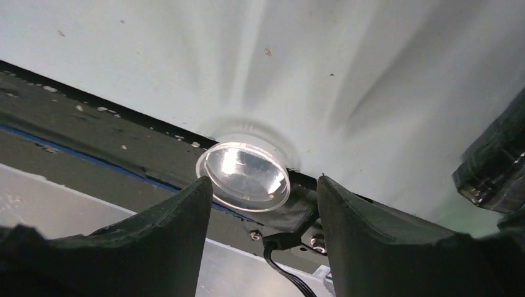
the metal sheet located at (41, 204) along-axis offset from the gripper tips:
0.058 m.
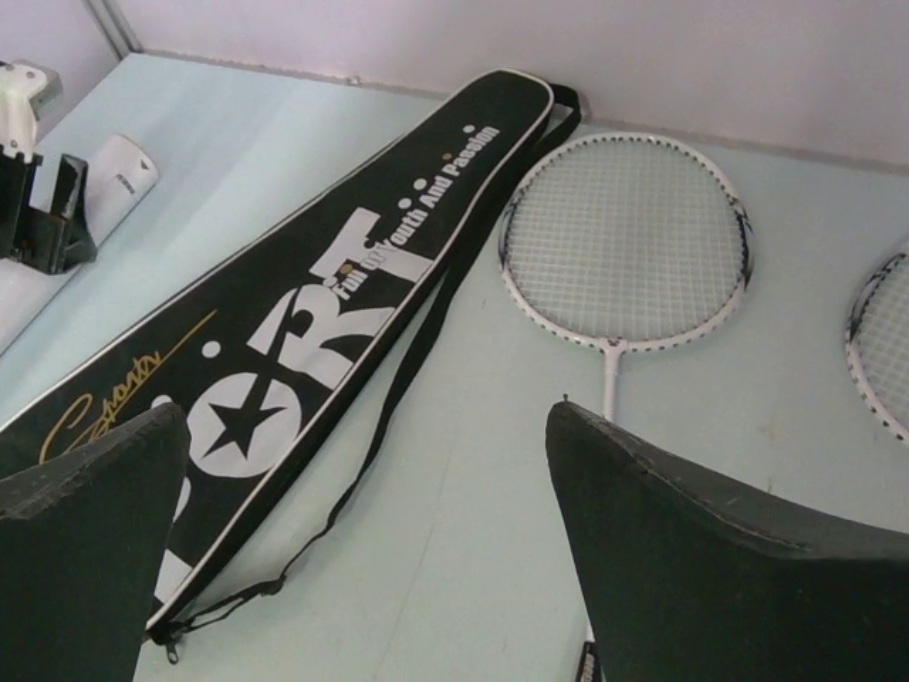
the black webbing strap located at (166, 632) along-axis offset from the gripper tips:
0.027 m.
